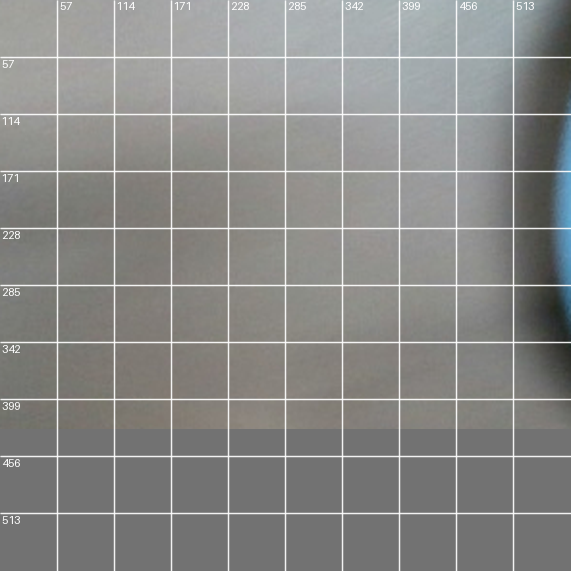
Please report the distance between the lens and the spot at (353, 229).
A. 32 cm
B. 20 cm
B. 20 cm
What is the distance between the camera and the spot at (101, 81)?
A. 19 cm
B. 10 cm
A. 19 cm
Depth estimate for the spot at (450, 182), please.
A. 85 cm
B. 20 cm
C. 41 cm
B. 20 cm
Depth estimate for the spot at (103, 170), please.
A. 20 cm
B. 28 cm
A. 20 cm
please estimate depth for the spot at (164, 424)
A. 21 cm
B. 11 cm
A. 21 cm
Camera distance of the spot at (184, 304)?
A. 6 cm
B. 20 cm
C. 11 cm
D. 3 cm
B. 20 cm
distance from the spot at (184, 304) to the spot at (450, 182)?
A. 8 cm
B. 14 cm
A. 8 cm
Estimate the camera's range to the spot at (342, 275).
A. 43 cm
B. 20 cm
B. 20 cm
